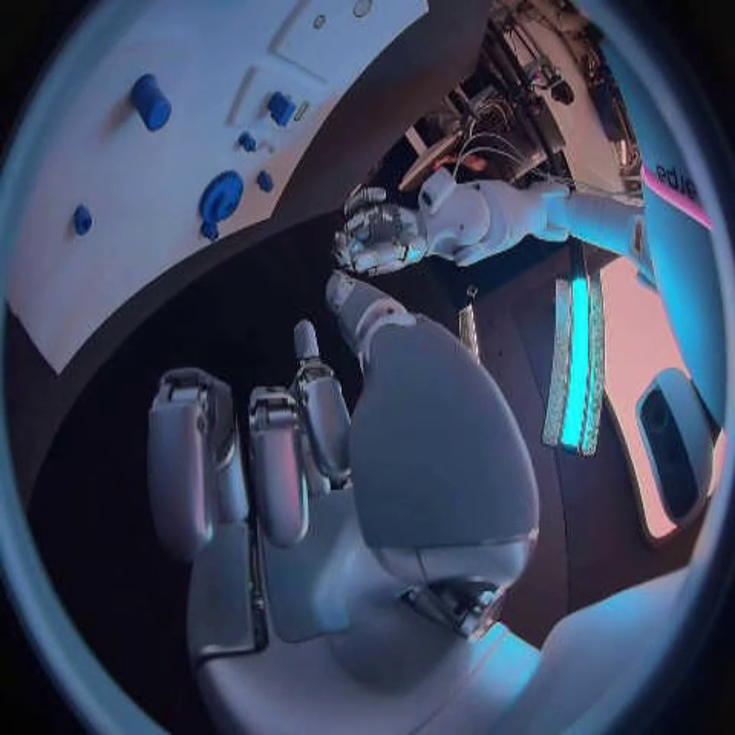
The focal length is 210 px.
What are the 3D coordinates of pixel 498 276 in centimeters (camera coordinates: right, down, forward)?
(171.0, -91.1, 215.6)

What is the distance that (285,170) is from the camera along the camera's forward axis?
0.27 metres

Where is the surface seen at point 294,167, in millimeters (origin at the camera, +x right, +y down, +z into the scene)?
(-112, -269, 276)

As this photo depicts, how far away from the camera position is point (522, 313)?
1708mm

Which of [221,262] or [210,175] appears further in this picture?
[221,262]

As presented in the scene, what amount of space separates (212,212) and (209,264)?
14.7 centimetres

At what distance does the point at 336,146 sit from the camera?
0.31 m

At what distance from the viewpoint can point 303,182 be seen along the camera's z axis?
348 millimetres

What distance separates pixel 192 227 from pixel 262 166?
115 mm

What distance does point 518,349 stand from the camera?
1.57m

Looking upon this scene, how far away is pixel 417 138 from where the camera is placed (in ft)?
3.52

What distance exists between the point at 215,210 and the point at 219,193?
0.02m

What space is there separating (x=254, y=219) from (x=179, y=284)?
0.16m

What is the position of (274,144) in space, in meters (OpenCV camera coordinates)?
(-0.113, -0.233, 0.196)

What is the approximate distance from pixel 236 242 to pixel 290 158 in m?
0.17

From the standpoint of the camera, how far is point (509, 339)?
5.599 ft

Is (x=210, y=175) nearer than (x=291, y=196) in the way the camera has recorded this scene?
Yes

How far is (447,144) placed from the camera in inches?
40.15

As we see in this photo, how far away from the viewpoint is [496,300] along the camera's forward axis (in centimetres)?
210.3

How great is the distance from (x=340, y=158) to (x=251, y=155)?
264 millimetres
